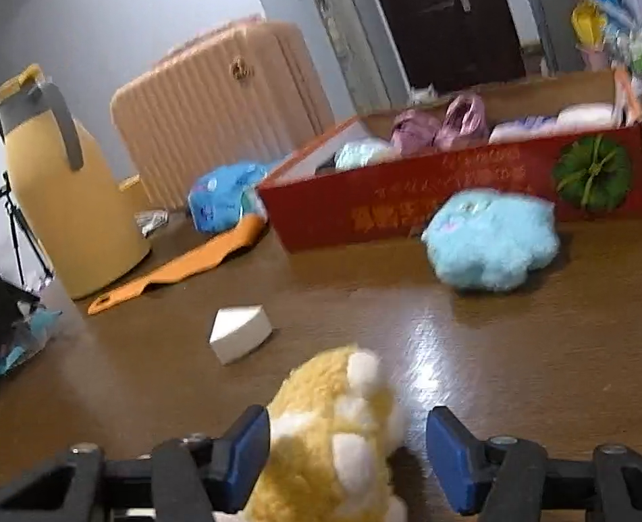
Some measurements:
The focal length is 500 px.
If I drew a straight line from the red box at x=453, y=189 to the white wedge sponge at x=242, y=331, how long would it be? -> 0.184 meters
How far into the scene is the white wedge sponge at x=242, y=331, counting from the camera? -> 0.340 meters
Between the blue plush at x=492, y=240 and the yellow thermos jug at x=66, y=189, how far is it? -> 0.522 meters
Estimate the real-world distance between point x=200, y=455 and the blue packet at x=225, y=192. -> 0.517 meters
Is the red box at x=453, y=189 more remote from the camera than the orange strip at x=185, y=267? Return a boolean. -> False
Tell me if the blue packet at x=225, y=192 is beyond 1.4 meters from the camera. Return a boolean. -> False
